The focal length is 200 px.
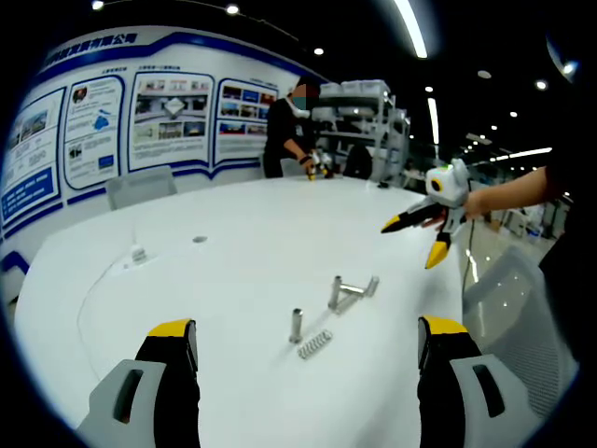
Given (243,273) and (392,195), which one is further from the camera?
(392,195)

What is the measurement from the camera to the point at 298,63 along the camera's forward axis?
93.45 inches

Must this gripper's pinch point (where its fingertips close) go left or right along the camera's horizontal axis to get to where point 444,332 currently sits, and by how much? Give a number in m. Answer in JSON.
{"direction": "right", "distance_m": 0.065}

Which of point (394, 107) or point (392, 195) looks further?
point (394, 107)

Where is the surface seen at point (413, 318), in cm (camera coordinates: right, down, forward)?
(18.4, 15.1, 26.9)

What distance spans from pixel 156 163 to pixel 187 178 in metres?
0.42

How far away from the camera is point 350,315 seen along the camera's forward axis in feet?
0.92

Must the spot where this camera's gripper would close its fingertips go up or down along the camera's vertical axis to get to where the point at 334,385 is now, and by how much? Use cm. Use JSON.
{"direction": "down", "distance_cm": 12.2}

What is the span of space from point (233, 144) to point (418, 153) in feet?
13.82

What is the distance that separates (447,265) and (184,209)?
898 mm

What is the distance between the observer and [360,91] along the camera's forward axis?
2.01 metres

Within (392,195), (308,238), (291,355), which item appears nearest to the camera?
(291,355)

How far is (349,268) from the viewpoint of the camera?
40.6 centimetres

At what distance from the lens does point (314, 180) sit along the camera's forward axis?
1.41 m

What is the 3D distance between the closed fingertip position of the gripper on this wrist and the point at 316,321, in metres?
0.17

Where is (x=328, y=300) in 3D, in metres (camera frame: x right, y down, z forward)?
(0.042, 0.119, 0.314)

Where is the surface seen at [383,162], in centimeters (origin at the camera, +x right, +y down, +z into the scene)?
(101.5, -83.8, 226.6)

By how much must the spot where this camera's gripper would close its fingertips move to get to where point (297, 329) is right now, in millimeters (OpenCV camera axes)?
(-12, 65, 105)

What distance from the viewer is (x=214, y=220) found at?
58.2cm

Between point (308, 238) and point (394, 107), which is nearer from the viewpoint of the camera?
point (308, 238)

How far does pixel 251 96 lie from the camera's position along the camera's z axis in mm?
2074

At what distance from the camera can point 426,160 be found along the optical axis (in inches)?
156.20

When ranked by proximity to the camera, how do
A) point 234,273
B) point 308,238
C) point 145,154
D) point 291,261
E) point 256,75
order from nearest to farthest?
point 234,273
point 291,261
point 308,238
point 145,154
point 256,75

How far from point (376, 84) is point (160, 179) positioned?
2.48m

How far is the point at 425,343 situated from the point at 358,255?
398 mm

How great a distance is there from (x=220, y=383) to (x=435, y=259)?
30.6cm

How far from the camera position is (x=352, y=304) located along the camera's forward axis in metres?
0.30
